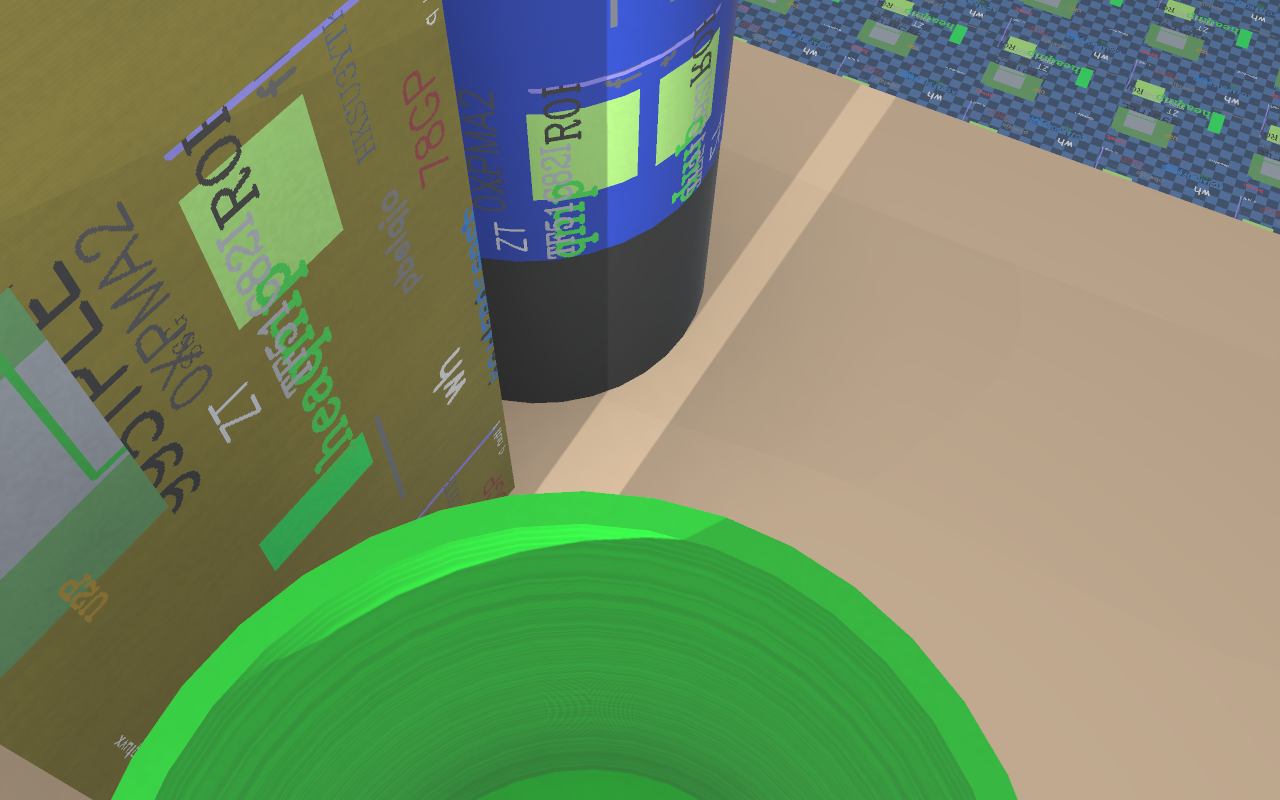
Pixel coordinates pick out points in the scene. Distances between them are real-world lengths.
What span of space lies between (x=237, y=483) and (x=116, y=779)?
0.04 m

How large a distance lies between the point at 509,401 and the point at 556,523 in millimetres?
108

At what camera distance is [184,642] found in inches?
5.05

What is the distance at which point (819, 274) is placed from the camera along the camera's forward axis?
8.66 inches

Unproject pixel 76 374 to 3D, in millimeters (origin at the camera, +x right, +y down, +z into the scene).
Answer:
(-44, -2, 93)

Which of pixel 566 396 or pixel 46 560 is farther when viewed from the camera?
pixel 566 396

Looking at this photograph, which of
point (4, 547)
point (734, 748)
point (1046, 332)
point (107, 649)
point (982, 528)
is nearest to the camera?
point (4, 547)

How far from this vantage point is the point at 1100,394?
0.21 m

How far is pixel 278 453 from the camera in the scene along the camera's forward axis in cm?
12.5

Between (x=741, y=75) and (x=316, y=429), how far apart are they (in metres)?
0.15

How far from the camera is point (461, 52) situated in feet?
0.45

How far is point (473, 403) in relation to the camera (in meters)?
0.16

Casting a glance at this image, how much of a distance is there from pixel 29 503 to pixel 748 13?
5.303 feet

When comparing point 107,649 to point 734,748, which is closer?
point 107,649

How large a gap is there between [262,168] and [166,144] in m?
0.01

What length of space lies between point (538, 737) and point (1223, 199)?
5.004 ft

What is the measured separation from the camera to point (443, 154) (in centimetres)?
12.3

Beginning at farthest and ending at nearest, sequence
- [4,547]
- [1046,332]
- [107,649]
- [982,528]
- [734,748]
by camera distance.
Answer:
[1046,332] → [982,528] → [734,748] → [107,649] → [4,547]

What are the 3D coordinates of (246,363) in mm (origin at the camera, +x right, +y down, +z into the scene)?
(-37, -3, 112)

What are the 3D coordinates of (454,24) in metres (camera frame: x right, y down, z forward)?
(-0.021, -0.042, 0.133)

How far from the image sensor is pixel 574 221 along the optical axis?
164mm

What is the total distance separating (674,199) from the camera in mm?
173
